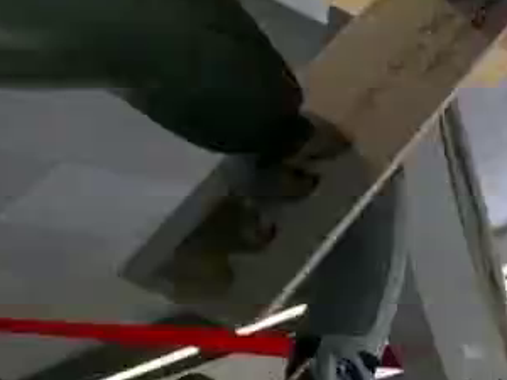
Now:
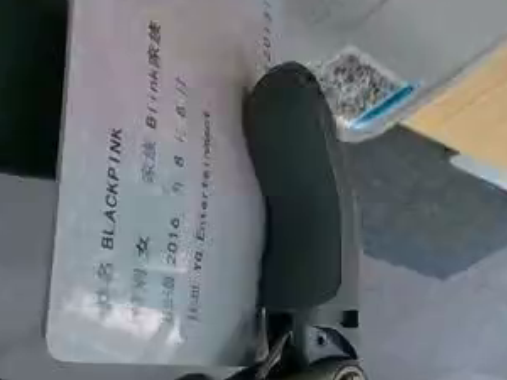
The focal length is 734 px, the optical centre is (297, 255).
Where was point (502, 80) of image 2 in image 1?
out of view
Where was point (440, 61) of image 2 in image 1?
out of view
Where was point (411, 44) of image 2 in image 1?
out of view
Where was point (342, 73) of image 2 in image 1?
out of view
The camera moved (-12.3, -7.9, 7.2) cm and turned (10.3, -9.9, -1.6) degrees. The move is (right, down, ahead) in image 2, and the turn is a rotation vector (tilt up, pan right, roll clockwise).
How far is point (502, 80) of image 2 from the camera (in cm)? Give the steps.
Same point in image 1: out of view, so can't triangulate
Depth ≈ 22.6 cm
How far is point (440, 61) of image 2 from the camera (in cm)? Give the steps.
Same point in image 1: out of view, so can't triangulate
Depth ≈ 17.7 cm
